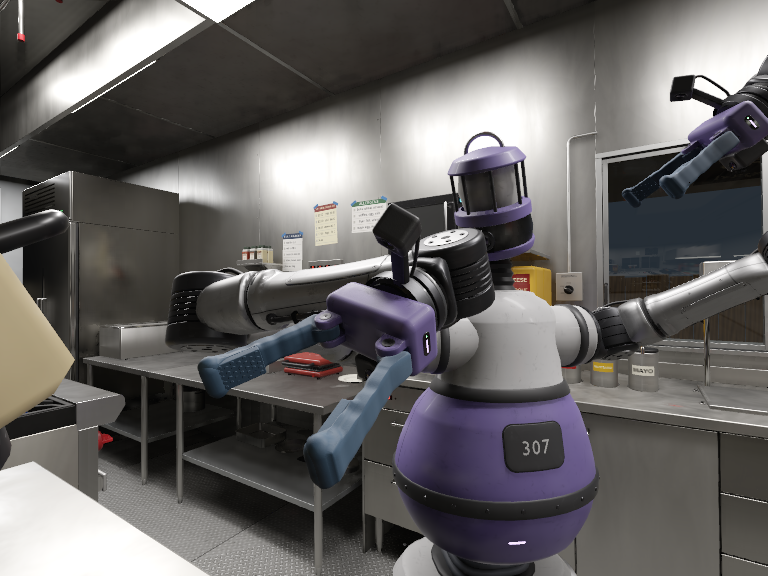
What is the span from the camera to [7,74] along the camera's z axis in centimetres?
243.9

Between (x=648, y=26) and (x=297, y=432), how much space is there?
3033 mm

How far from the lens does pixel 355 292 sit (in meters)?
0.307

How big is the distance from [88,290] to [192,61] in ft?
6.634

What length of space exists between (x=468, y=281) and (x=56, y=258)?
4010 mm

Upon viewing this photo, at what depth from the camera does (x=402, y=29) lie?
2.121 meters

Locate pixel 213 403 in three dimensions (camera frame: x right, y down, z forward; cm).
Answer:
(-154.7, 104.8, 358.2)

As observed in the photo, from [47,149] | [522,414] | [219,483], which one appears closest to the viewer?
[522,414]

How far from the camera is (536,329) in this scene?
0.733 m

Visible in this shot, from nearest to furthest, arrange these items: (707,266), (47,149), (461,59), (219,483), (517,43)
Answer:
(707,266) → (517,43) → (461,59) → (219,483) → (47,149)

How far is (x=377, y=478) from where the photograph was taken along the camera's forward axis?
74.49 inches

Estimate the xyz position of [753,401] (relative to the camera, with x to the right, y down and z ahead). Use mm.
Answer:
(1239, 381, 1323)

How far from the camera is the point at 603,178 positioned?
6.251 feet

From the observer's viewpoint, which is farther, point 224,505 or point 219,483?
point 219,483

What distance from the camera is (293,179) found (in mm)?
3038

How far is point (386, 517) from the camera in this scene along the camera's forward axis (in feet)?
6.113

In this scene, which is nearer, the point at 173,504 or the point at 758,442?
the point at 758,442

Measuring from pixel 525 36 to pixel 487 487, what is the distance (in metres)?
2.273

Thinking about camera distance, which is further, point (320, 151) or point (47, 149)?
point (47, 149)

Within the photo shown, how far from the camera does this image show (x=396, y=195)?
2531mm

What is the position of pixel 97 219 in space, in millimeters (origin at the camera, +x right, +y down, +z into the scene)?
(-2361, -564, 3253)

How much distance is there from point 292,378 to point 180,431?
2.580ft

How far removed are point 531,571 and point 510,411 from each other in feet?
1.416
